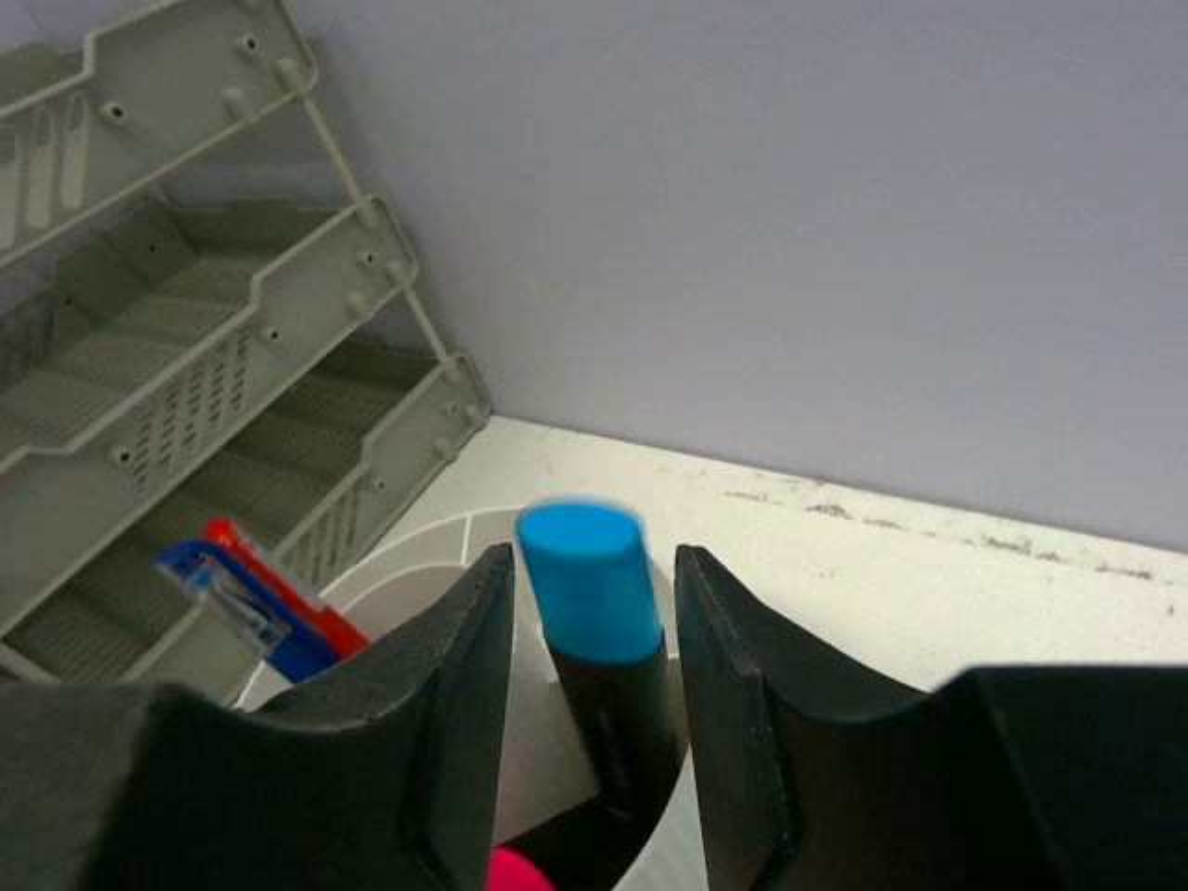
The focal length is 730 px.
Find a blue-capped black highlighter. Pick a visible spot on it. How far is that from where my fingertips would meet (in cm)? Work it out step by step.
Where the fingertips would meet: pixel (593, 565), depth ≈ 14.9 cm
Blue-capped black highlighter: pixel (583, 546), depth ≈ 13.7 cm
Ahead = object depth - fingertip depth = 13.7 - 14.9 = -1.2 cm
Right of the fingertips ≈ -0.2 cm
Down from the fingertips ≈ -0.5 cm
Distance = sqrt(ahead^2 + right^2 + down^2) = sqrt((-1.2)^2 + (-0.2)^2 + (-0.5)^2) = 1.3 cm
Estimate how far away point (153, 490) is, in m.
0.30
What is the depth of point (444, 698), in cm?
8.0
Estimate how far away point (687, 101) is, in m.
0.26
